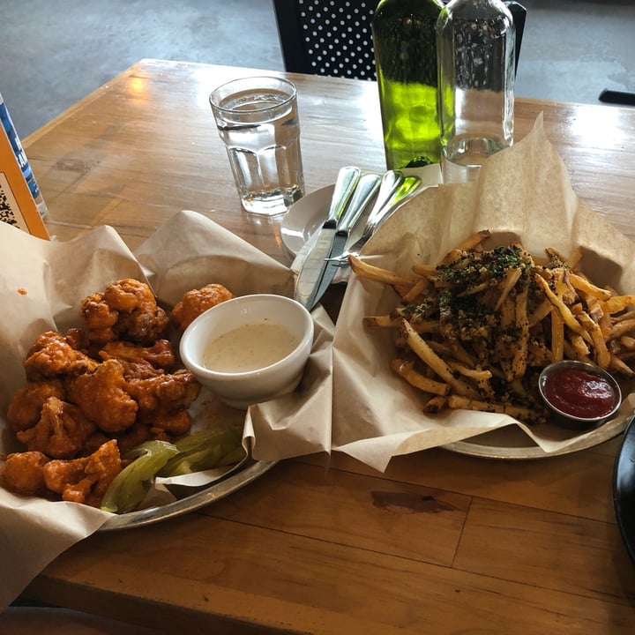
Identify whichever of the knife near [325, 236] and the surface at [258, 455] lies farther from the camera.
The knife near [325, 236] lies farther out.
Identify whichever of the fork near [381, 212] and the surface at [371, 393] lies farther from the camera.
The fork near [381, 212] lies farther out.
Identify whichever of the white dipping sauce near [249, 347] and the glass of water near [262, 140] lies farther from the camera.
The glass of water lies farther out.
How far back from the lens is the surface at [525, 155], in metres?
I'd say 0.826 metres.
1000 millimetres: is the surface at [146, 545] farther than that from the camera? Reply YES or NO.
NO
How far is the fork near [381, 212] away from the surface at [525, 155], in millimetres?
That's roughly 145 millimetres.
